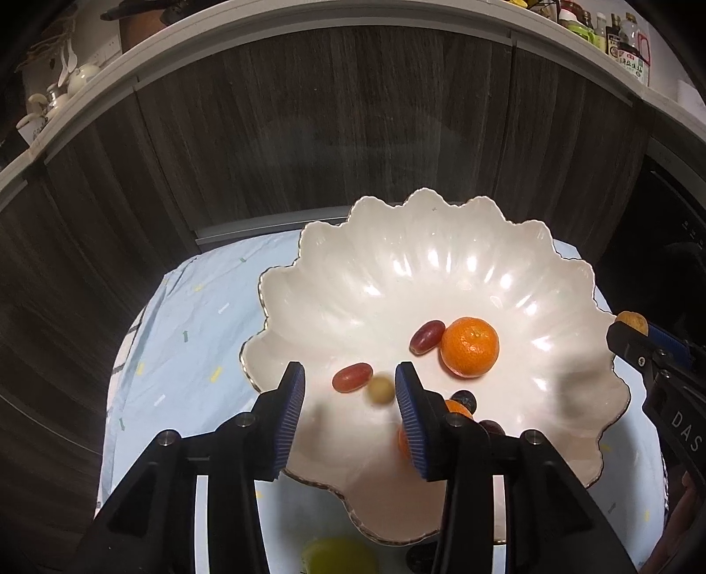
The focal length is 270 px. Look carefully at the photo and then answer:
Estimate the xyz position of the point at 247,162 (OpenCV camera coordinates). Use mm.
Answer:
(-166, -222, 377)

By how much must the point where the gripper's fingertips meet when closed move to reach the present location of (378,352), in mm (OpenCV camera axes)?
(23, 8, 87)

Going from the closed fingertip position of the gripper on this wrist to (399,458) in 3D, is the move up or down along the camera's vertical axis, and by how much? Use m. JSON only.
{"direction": "down", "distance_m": 0.069}

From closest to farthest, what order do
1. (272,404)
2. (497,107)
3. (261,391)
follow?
(272,404) < (261,391) < (497,107)

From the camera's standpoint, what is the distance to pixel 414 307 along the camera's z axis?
245 mm

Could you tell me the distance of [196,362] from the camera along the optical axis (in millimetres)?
221

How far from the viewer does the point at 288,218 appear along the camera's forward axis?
0.46 meters

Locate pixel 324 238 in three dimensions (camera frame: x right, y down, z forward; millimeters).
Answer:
(-22, -53, 231)

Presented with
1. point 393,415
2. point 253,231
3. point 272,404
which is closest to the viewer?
point 272,404

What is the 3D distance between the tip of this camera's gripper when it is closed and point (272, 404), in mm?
51

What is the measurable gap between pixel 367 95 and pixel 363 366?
359mm

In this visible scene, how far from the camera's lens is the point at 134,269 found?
0.52 meters

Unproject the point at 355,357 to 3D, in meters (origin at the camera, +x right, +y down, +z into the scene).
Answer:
(0.005, 0.046, 0.215)

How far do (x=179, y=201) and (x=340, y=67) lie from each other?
0.36m

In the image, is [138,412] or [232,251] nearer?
[138,412]

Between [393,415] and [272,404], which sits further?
[393,415]

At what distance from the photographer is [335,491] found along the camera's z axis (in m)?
0.11

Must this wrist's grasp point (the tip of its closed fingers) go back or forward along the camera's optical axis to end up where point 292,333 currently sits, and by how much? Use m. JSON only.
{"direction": "forward", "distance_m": 0.062}

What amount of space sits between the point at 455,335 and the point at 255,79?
15.98 inches

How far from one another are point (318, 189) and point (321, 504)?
1.419 ft

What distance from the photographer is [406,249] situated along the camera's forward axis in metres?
0.26

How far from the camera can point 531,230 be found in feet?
0.71

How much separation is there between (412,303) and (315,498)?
185 mm

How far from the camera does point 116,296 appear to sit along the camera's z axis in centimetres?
58.2

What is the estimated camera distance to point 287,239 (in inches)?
12.67

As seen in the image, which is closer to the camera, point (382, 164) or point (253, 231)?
point (382, 164)

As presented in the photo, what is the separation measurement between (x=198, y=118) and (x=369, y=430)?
46.4 cm
